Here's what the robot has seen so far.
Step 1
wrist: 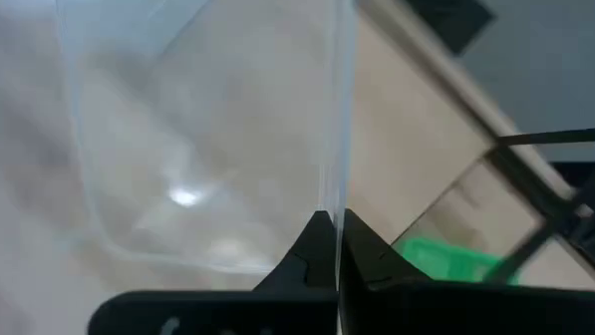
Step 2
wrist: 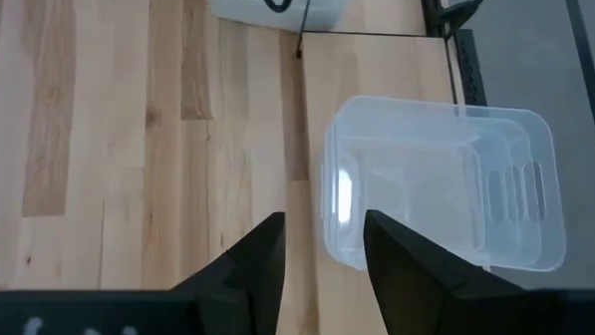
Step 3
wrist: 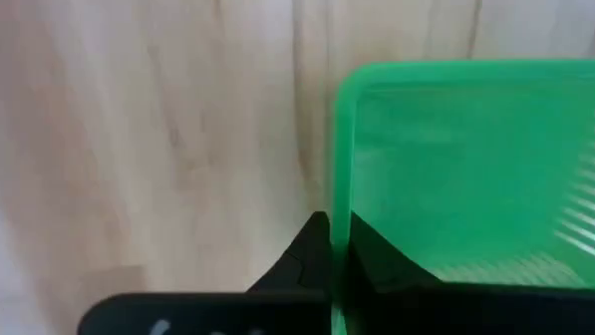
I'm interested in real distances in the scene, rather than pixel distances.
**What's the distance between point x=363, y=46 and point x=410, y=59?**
2.1 centimeters

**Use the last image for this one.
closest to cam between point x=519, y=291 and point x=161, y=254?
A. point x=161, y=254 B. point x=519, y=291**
B

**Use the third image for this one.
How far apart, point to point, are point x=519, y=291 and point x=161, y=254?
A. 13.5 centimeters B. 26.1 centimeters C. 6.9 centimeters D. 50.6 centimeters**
A

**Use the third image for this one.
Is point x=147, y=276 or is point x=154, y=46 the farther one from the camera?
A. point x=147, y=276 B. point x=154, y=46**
A

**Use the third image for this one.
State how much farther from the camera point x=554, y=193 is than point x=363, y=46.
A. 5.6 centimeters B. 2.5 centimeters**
B

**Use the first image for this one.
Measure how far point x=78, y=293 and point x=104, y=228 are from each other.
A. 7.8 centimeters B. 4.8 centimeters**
A

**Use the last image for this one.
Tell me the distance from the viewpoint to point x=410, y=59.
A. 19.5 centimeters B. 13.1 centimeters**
B

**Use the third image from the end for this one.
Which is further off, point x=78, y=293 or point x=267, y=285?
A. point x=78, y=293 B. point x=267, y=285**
A

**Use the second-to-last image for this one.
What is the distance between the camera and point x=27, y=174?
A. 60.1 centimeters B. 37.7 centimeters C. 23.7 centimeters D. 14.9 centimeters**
B

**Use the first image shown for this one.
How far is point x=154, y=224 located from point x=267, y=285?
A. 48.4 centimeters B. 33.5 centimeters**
B

